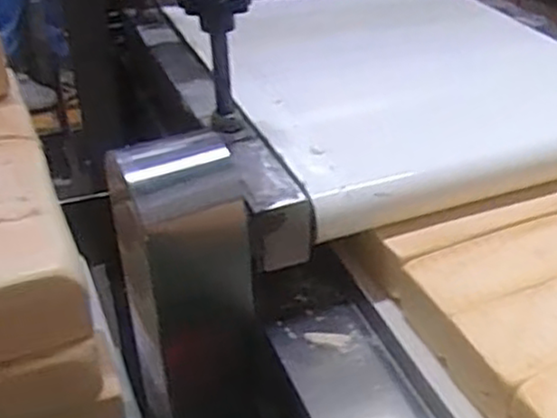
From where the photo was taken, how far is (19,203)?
1.726 feet

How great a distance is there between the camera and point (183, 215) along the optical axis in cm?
56.1

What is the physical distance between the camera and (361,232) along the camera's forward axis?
2.043ft

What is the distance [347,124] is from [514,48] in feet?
0.98

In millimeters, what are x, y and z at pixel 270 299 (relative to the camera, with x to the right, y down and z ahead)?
(-5, 78, 643)

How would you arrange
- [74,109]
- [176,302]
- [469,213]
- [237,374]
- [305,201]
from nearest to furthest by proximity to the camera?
[305,201], [469,213], [176,302], [237,374], [74,109]

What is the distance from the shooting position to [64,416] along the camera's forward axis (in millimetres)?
522

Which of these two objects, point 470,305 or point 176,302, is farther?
point 176,302

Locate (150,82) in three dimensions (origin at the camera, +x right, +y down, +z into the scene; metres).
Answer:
(-0.162, -0.163, 0.968)

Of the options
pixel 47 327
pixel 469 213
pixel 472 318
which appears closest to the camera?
pixel 47 327

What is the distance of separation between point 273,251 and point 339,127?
64.7 cm

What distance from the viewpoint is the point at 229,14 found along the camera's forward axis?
1.996ft

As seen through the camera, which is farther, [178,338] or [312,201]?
[178,338]

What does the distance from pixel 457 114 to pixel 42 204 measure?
0.85 m

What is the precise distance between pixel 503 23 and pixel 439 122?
24.8 centimetres

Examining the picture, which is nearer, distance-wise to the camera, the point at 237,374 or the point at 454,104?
the point at 237,374

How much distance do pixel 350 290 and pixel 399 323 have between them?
0.05 metres

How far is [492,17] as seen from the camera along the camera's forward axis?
1.01 meters

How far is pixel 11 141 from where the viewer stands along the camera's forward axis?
0.61 meters

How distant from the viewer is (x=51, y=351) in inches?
19.16

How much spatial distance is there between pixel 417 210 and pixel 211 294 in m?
0.22

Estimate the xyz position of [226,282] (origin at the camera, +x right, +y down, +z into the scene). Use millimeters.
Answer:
(-48, 71, 716)

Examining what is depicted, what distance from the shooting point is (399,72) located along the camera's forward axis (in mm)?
1093
